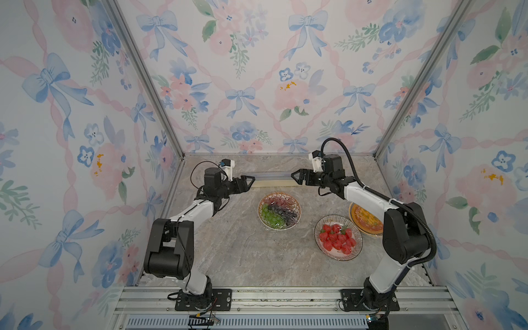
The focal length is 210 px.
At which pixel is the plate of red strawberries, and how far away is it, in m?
(338, 238), 0.871 m
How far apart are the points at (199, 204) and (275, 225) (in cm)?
39.0
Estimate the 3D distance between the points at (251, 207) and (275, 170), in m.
0.27
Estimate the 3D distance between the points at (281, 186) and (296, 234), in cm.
27.6
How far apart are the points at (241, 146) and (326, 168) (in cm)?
61.4
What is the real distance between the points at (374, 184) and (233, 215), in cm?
75.9
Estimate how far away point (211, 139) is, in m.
1.20
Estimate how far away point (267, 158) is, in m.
1.22
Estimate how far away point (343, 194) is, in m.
0.68
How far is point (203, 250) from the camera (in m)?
0.88
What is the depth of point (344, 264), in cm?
84.1
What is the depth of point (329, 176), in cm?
78.0
